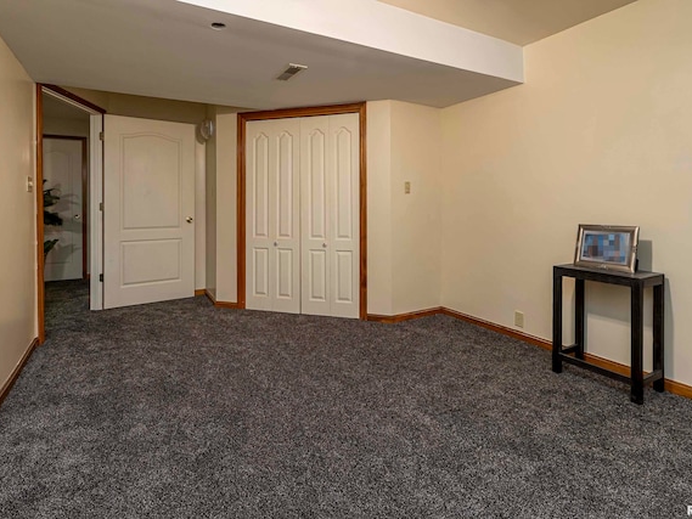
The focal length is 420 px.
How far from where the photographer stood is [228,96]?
368 cm

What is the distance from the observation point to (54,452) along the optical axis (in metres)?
1.78

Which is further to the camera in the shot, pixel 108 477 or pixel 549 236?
pixel 549 236

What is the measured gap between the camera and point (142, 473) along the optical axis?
5.39 feet

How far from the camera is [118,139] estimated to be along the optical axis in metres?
4.44

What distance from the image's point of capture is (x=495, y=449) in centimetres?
185

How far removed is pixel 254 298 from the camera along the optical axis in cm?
445

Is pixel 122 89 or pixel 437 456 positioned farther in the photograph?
pixel 122 89

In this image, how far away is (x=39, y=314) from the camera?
3.26 m

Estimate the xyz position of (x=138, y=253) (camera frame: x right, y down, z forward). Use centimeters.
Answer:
(-230, -7, 461)

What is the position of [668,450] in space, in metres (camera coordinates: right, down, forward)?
(1.40, 0.83, 1.85)

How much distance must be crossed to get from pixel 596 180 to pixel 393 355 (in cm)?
182

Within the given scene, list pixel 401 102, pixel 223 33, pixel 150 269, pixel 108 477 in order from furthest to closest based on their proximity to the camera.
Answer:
1. pixel 150 269
2. pixel 401 102
3. pixel 223 33
4. pixel 108 477

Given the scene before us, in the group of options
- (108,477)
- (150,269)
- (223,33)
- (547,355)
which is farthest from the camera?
(150,269)

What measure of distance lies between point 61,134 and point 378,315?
5296 millimetres

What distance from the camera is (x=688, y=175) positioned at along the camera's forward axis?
2.35 metres

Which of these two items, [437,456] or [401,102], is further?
[401,102]

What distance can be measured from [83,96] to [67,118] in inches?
95.8

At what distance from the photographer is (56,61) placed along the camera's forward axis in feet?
9.08

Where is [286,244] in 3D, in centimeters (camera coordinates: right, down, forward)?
(-62, -15, 433)

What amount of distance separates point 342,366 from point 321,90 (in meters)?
2.28

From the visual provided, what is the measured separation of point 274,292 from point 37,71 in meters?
2.65

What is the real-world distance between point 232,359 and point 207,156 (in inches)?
114
